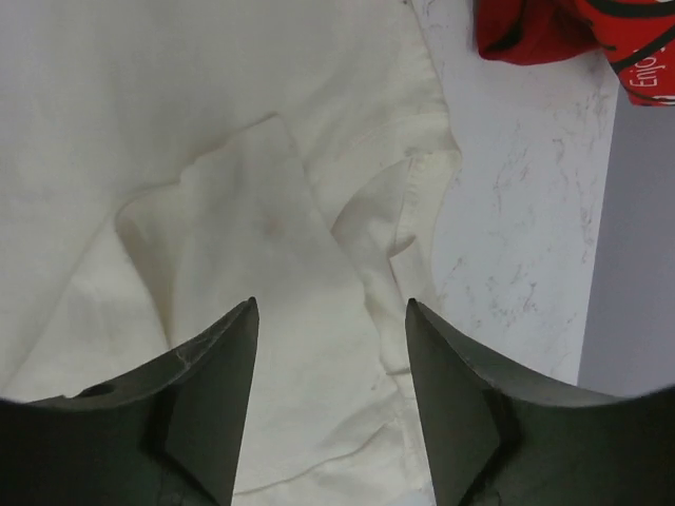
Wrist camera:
| direct distance the surface at (227, 257)–the surface at (167, 70) (meters) | 0.080 |
| range to the surface at (622, 393) (meters) | 0.436 |
| viewer distance to the surface at (654, 155) (meters) | 0.352 |
| line length the surface at (606, 251) to the surface at (415, 233) (meters) | 0.270 |
